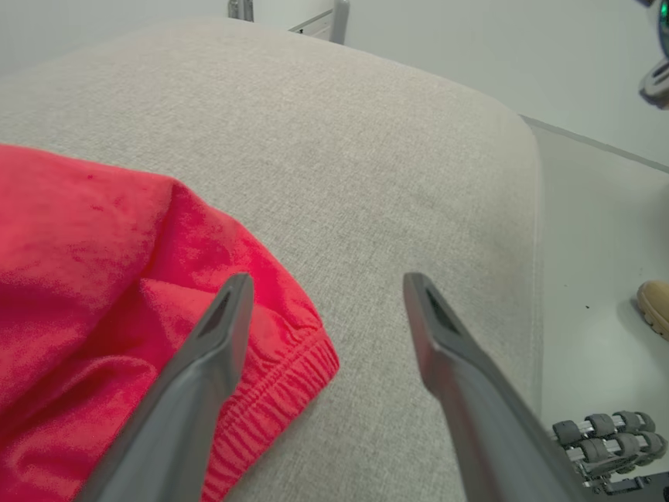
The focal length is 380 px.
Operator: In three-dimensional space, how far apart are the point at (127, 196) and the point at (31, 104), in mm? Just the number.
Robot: 211
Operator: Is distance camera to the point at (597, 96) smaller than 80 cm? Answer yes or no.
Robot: No.
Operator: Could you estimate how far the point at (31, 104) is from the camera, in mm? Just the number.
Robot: 261
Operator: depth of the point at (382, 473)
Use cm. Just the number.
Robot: 14.3
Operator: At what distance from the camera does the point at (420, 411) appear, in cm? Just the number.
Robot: 16.4
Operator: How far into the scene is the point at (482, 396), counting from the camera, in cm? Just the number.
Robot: 6.7
